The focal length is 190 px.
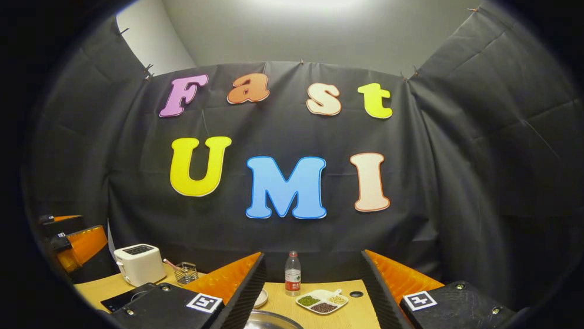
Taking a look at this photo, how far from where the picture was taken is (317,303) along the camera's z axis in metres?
0.48

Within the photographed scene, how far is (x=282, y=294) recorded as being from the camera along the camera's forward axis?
571 mm

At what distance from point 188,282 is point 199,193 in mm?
453

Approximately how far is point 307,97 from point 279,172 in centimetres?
47.5

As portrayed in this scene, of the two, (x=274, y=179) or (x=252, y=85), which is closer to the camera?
(x=274, y=179)

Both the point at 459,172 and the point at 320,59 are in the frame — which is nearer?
the point at 459,172

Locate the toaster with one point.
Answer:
(139,263)

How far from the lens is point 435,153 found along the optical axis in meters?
0.69

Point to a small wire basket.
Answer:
[185,272]

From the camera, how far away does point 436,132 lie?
695 mm

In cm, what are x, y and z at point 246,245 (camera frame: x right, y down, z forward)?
(-20.4, 38.9, 73.2)

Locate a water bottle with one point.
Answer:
[292, 273]

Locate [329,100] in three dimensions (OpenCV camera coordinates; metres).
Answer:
(0.192, -0.385, 0.936)

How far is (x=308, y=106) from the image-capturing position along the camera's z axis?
924mm

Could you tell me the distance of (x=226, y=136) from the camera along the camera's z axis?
0.88m

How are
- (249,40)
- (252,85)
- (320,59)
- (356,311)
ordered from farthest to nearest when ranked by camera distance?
(320,59), (249,40), (252,85), (356,311)

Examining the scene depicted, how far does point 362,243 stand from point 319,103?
0.80m

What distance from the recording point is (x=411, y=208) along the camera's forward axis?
0.70 m

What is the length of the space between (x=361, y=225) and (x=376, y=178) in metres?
0.25

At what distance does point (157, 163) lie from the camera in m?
0.83
